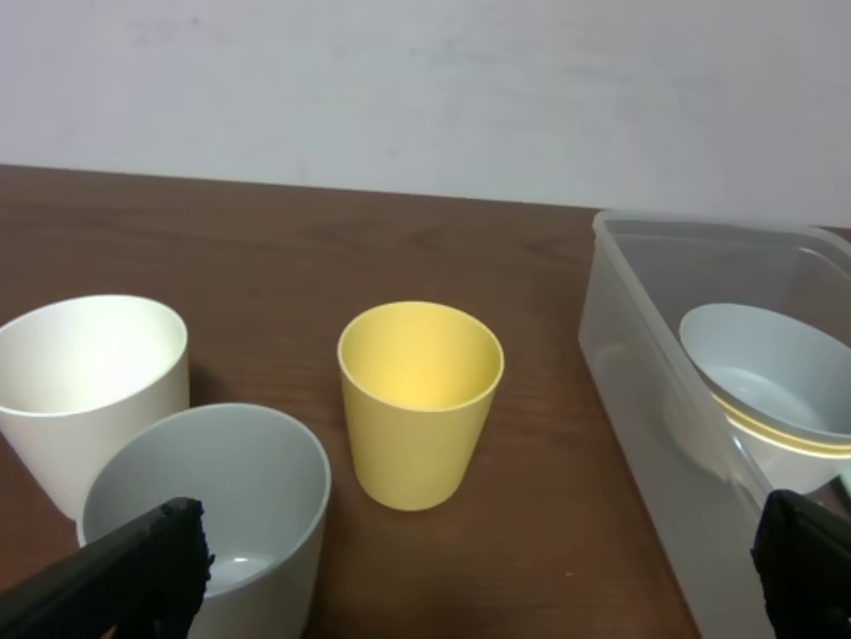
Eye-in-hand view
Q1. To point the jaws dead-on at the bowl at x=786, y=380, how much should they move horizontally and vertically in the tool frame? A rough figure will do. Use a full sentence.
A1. Move the gripper 202 millimetres to the right and 123 millimetres down.

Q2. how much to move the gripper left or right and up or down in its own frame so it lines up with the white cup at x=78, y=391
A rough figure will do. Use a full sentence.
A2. It's 184 millimetres to the left and 76 millimetres down in the gripper's frame.

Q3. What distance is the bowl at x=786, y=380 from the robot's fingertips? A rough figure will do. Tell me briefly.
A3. It measures 339 millimetres.

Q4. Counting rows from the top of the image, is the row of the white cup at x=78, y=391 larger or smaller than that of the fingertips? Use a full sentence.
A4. The row number is smaller for the white cup at x=78, y=391.

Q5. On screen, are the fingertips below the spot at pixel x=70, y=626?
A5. No.

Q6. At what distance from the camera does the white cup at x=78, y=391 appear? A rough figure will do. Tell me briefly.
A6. About 269 millimetres from the camera.

